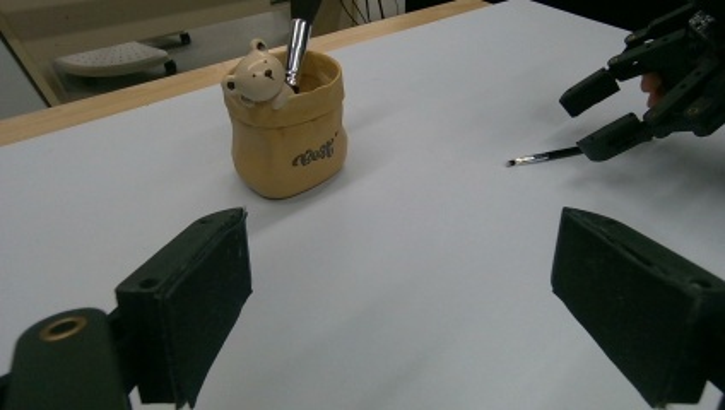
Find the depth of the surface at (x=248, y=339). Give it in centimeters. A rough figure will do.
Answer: 19
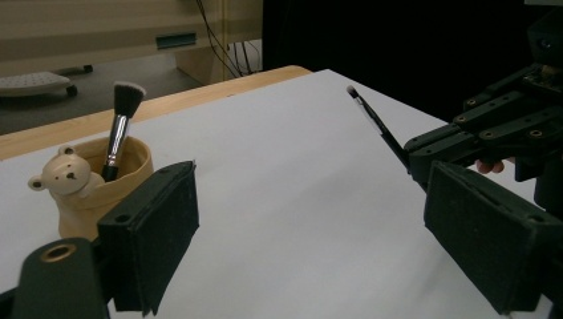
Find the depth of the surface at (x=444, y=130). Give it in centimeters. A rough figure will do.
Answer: 20
